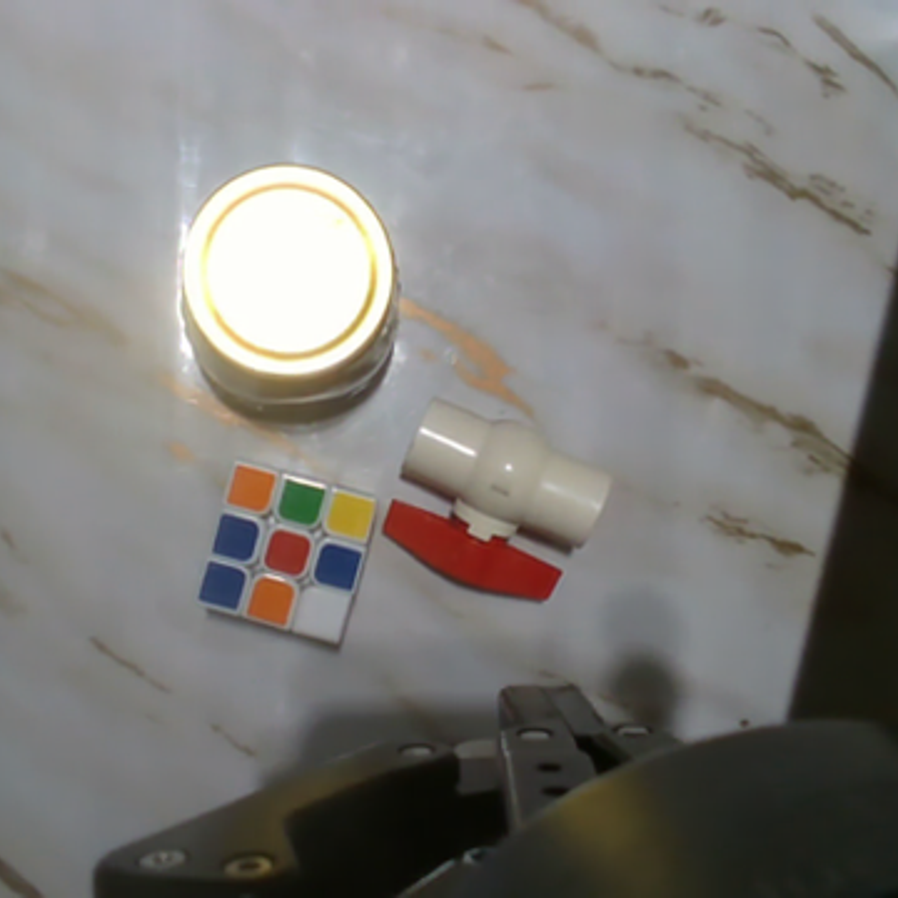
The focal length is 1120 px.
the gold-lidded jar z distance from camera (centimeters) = 37.4
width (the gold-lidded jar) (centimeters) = 7.1
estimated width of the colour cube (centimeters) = 5.4
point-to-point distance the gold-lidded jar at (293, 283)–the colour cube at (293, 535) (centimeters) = 9.1
